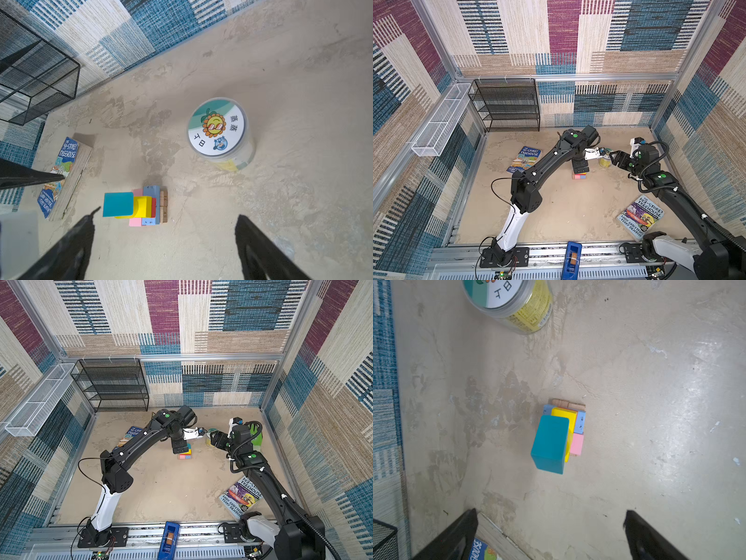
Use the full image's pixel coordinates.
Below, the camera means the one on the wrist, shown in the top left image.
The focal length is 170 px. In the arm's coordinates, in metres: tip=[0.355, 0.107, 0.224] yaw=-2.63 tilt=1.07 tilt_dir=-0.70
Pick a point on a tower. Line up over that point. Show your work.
Tower: pixel (145, 206)
Where the gripper would land: (241, 228)
Gap right in the picture ≈ -0.128 m
Gap up in the picture ≈ 0.029 m
Picture right, in the arm's axes = (cos(yaw), sin(yaw)) = (cos(-2.63), sin(-2.63)) = (-0.872, -0.490)
Picture up, in the arm's axes = (-sin(yaw), cos(yaw)) = (0.490, -0.872)
Move = gap right · picture right + gap up · picture up = -0.128 · (-0.872, -0.490) + 0.029 · (0.490, -0.872) = (0.126, 0.037) m
Target = tip + move = (0.355, 0.107) + (0.126, 0.037) = (0.481, 0.144) m
Distance to move = √(0.126² + 0.037²) = 0.131 m
Already lined up (within 0.02 m)? 0.131 ≥ 0.02, so no
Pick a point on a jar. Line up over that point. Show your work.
Jar: pixel (216, 131)
Where the gripper would land: (241, 228)
Gap right in the picture ≈ 0.008 m (measured in the arm's xy plane; from this camera angle, the point appears left of the landing spot)
Gap up in the picture ≈ 0.104 m
Picture right, in the arm's axes = (cos(yaw), sin(yaw)) = (cos(-2.63), sin(-2.63)) = (-0.872, -0.490)
Picture up, in the arm's axes = (-sin(yaw), cos(yaw)) = (0.490, -0.872)
Move = gap right · picture right + gap up · picture up = 0.008 · (-0.872, -0.490) + 0.104 · (0.490, -0.872) = (0.044, -0.095) m
Target = tip + move = (0.355, 0.107) + (0.044, -0.095) = (0.399, 0.012) m
Distance to move = √(0.044² + (-0.095)²) = 0.105 m
Already lined up (within 0.02 m)? 0.105 ≥ 0.02, so no
